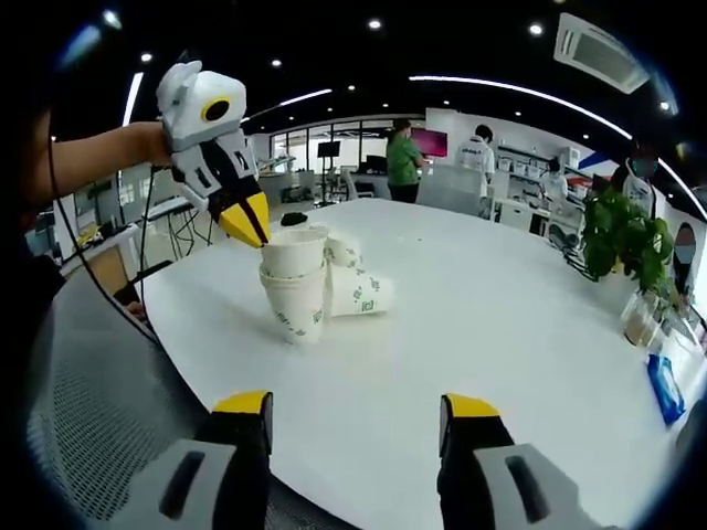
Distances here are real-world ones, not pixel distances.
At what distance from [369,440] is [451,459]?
0.369ft

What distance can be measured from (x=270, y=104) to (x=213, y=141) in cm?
526.2

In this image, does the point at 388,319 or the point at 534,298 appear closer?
the point at 388,319

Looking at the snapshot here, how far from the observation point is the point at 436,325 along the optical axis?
0.300 metres

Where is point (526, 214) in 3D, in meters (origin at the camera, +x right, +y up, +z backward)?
(1.974, 0.781, -2.049)

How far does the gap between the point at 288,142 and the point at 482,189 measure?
4.818m

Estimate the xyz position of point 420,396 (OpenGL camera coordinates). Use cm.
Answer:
(6.5, -11.0, -20.1)

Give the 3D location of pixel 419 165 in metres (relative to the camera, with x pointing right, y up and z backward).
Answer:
(0.631, 1.135, -1.979)

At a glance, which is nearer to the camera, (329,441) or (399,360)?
(329,441)

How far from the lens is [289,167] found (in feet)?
15.058

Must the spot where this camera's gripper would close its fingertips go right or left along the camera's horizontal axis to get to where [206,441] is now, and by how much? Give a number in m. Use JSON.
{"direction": "left", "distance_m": 0.060}

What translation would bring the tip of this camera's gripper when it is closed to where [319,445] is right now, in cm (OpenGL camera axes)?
(-3.9, -7.7, -2.8)

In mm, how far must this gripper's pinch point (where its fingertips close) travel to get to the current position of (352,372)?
109

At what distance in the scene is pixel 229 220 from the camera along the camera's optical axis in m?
0.177

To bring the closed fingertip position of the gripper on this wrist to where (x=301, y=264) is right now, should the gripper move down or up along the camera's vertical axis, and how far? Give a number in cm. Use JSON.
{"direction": "up", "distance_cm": 7.3}

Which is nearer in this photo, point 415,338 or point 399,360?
point 399,360

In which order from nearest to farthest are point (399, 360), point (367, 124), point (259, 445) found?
point (259, 445) → point (399, 360) → point (367, 124)

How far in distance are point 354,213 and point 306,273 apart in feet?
2.312

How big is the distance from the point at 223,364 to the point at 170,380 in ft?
0.298

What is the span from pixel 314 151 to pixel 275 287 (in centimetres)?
534.4

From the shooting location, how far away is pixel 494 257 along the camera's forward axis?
53.7cm

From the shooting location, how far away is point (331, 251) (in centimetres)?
35.5

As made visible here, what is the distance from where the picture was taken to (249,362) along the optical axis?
23.2 cm

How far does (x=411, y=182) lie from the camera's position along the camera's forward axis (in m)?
2.071

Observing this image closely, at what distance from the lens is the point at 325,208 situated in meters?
0.980

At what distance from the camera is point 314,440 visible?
0.160 m

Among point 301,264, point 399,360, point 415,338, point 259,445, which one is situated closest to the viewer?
point 259,445
